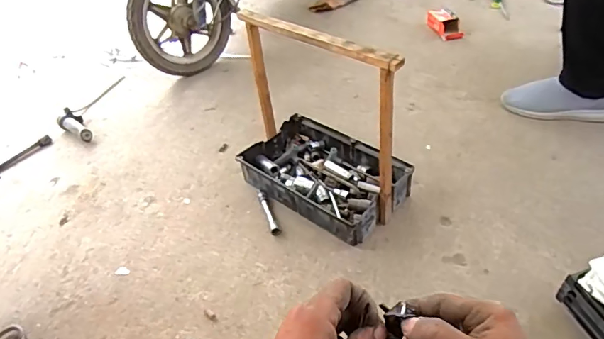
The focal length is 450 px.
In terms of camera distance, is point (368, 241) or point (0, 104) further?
point (0, 104)

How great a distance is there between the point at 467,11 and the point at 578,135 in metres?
0.648

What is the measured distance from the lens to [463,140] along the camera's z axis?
3.519ft

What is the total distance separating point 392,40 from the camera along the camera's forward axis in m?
1.420

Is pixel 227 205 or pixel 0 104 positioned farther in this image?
pixel 0 104

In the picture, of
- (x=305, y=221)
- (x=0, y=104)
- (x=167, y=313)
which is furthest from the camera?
(x=0, y=104)

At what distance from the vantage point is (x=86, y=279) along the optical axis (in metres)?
0.888

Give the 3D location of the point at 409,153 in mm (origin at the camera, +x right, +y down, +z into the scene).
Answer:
(254, -36, 1064)

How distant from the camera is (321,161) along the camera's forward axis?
3.370 ft

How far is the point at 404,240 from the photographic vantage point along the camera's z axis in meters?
0.893

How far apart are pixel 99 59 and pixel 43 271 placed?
0.863 meters

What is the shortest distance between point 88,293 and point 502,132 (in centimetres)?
97.1

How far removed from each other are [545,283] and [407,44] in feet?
2.799

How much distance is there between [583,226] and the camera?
2.790ft

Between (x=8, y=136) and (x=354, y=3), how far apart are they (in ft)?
3.824

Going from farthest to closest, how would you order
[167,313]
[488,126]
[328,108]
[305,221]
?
[328,108] > [488,126] > [305,221] > [167,313]

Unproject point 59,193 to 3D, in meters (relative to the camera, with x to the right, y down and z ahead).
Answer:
(-0.564, 0.058, 1.080)

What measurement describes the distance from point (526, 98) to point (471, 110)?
12.9 cm

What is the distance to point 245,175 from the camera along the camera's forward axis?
3.421 ft

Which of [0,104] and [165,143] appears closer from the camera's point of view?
[165,143]

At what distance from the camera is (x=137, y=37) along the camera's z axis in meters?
1.286

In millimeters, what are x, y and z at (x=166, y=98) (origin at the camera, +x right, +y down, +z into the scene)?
(-384, -198, 1325)

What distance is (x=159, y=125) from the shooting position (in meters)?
1.236
